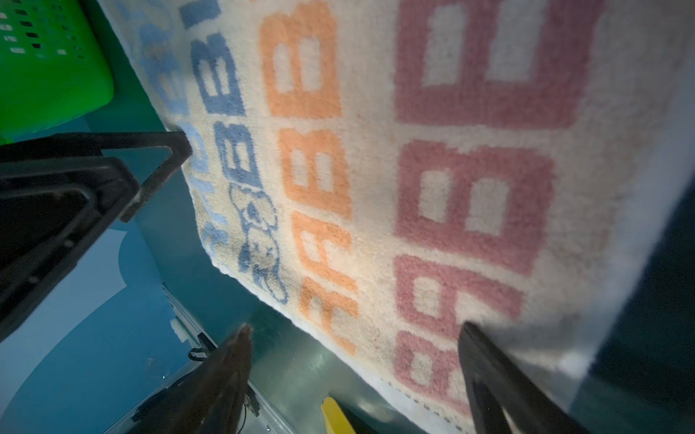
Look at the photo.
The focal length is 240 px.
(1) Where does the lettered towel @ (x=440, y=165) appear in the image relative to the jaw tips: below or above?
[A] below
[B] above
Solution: B
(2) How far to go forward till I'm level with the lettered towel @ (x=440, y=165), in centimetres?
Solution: 1.3 centimeters
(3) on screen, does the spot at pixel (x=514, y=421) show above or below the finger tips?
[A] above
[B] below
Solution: B
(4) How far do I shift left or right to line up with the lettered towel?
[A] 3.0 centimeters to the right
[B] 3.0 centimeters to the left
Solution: A
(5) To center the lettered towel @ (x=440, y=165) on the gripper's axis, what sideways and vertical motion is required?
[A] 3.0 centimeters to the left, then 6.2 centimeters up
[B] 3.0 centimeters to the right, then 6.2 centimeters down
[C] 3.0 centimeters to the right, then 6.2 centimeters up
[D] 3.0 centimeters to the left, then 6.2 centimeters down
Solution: C
